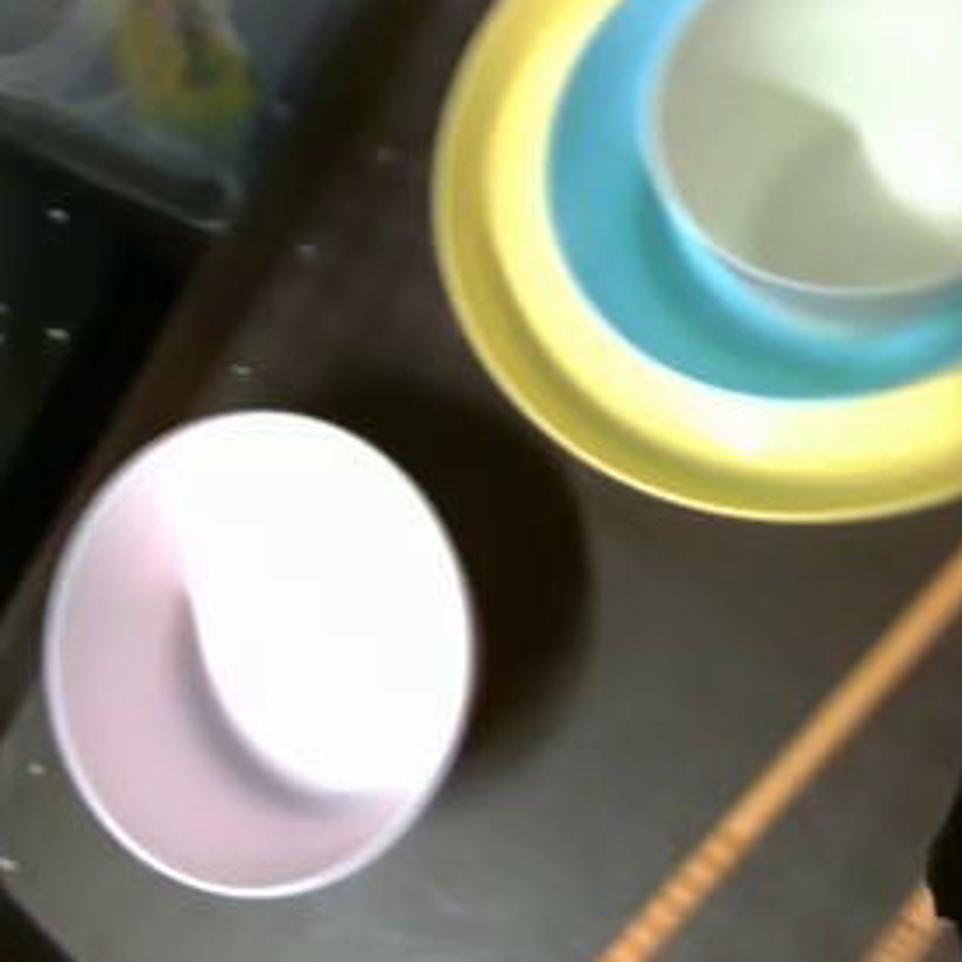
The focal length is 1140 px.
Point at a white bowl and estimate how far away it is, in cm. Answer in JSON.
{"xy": [257, 624], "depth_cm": 33.2}
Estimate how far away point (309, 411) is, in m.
0.34
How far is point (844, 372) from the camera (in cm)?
24.4
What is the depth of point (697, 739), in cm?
28.3
